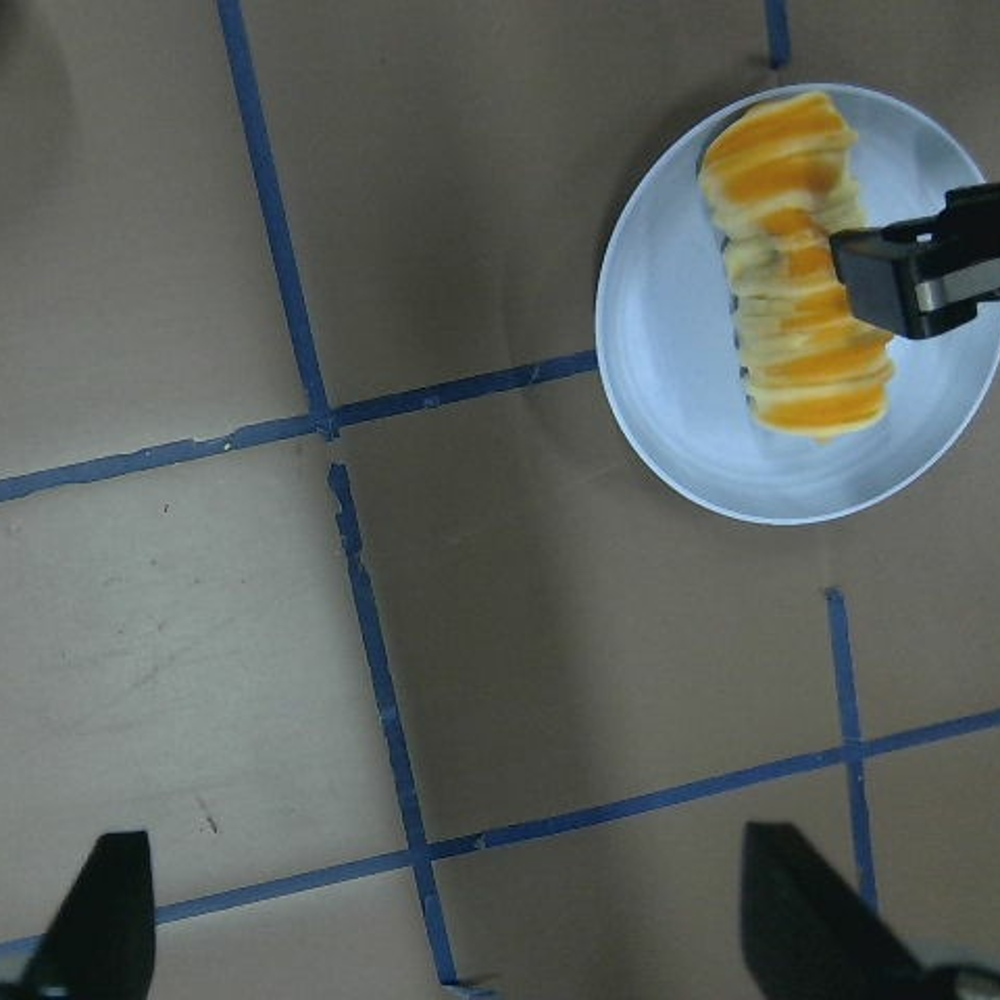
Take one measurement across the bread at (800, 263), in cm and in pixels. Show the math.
Real size ~ 15.2 cm
Edges: (766, 103), (837, 436)
Size in pixels = sqrt((837 - 766)**2 + (436 - 103)**2) = 340 px
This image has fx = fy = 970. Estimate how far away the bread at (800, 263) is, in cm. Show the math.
Distance from the camera = focal length * real size / size in pixels = 970 * 15.2 / 340 = 43.4 cm
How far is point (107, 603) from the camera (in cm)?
47.6
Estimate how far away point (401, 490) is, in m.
0.475
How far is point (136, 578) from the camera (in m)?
0.474
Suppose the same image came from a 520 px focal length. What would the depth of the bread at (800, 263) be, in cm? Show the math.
Distance from the camera = focal length * real size / size in pixels = 520 * 15.2 / 340 = 23.2 cm
